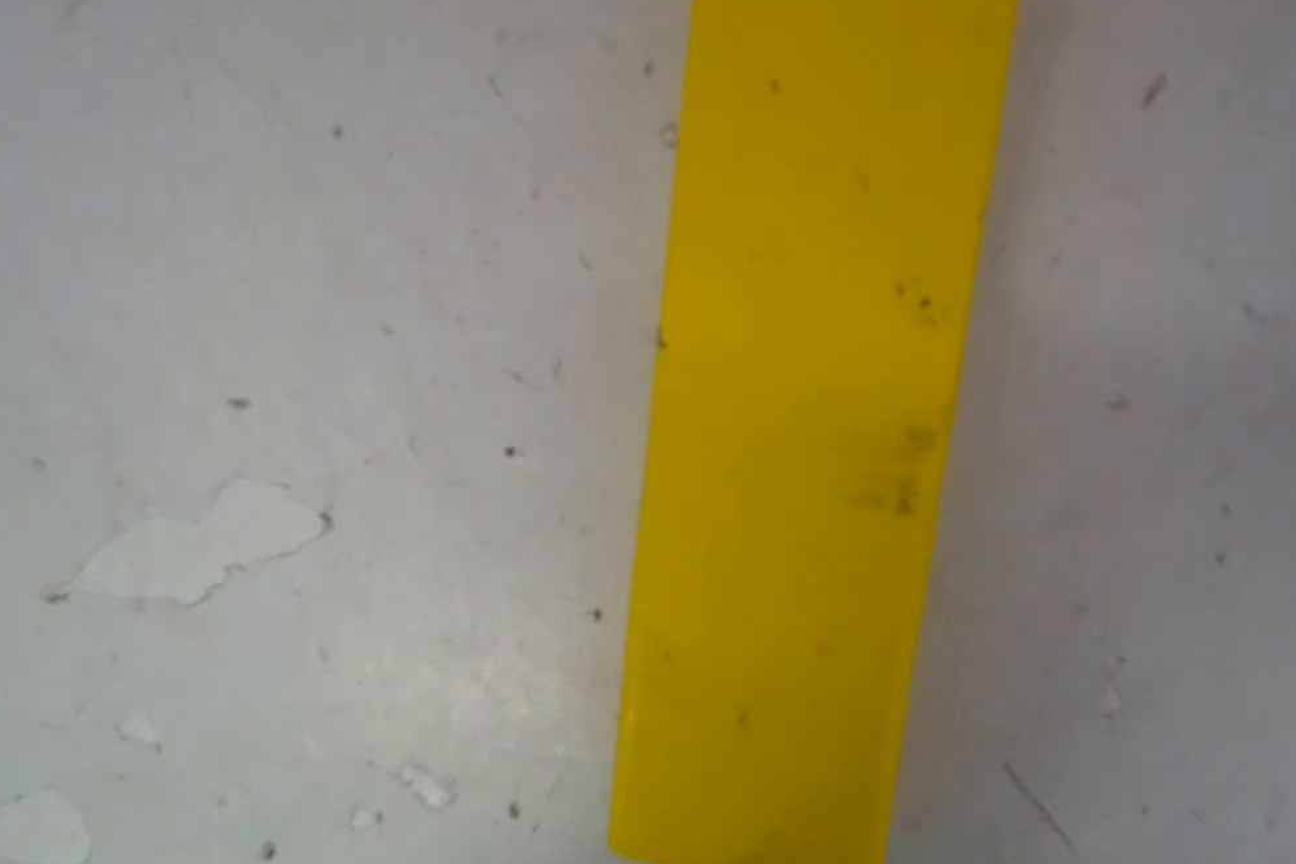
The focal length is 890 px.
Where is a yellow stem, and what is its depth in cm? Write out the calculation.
Pixel: (816, 370)
Endpoints: (666, 259), (970, 298)
Apparent size = sqrt((970 - 666)^2 + (298 - 259)^2) = 306 px
Actual size: about 3.0 cm
Distance = focal length * actual size / apparent size = 890 * 3.0 / 306 = 8.7 cm
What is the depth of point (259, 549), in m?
0.111
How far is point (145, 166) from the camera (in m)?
0.106
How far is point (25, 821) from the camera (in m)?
0.120
